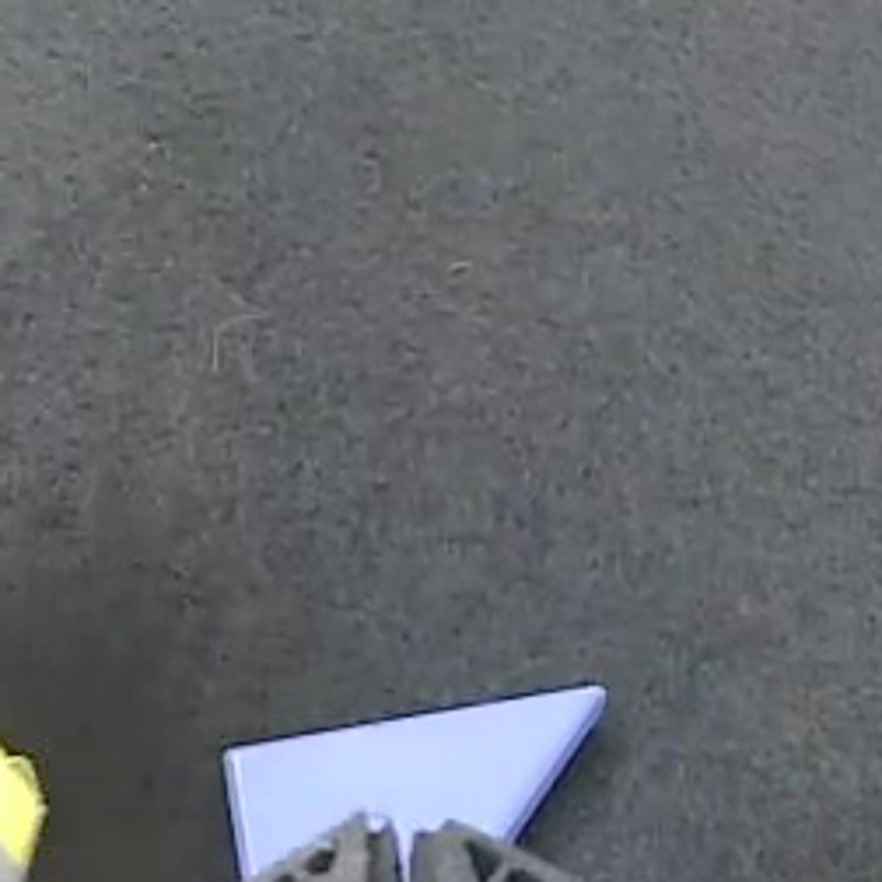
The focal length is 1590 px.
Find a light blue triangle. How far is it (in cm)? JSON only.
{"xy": [477, 764], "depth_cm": 19.5}
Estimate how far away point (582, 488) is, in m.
0.220
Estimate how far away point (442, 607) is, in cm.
21.0
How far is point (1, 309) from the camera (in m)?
0.225
